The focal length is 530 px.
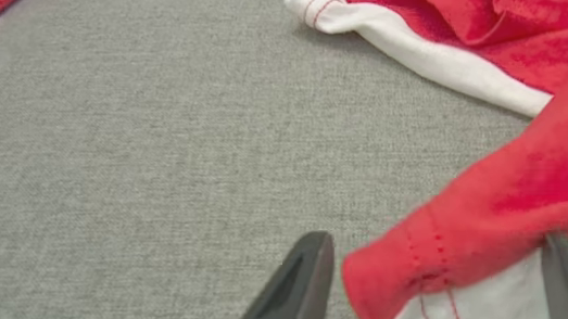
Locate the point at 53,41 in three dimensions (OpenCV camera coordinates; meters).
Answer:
(-0.096, -0.050, 0.265)

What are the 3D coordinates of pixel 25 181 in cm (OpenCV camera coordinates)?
(-8.3, 0.8, 19.8)

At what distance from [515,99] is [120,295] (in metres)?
0.144

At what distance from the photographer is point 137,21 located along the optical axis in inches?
10.58

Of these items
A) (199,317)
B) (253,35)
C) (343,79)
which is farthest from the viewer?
(253,35)

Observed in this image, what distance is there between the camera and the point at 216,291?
0.154 m

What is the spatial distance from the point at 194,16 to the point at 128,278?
14.3 centimetres

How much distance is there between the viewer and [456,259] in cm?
10.4

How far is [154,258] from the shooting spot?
166 mm

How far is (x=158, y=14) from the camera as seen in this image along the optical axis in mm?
272

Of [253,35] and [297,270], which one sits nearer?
[297,270]

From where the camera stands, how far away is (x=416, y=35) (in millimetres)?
209

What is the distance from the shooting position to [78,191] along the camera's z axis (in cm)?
19.1

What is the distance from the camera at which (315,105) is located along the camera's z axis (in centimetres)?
20.6

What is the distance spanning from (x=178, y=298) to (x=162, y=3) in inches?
6.66

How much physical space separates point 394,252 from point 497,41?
120 mm

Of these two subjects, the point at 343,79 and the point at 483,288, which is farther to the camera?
the point at 343,79

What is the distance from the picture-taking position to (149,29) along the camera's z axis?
261mm

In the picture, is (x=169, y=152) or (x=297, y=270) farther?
(x=169, y=152)

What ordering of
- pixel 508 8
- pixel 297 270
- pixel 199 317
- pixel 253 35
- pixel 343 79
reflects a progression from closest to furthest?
pixel 297 270 → pixel 199 317 → pixel 508 8 → pixel 343 79 → pixel 253 35

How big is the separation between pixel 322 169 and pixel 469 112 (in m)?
0.061

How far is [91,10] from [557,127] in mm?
231

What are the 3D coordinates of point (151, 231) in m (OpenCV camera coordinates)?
(-0.039, 0.022, 0.174)
